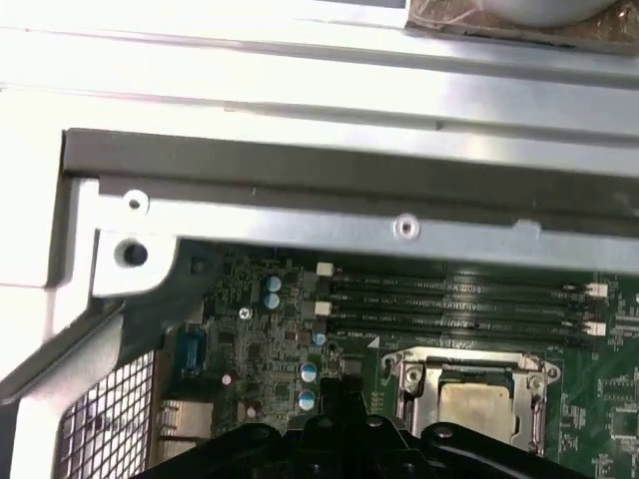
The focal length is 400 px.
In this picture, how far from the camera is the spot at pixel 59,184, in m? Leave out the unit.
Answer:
0.072
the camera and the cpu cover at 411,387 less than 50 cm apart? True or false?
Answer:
True.
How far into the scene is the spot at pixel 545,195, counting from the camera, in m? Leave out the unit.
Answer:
0.074
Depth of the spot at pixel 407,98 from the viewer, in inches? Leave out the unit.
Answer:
10.0
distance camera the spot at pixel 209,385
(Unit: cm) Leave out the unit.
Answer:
20.6
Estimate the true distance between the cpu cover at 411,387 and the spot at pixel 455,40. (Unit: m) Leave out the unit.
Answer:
0.218
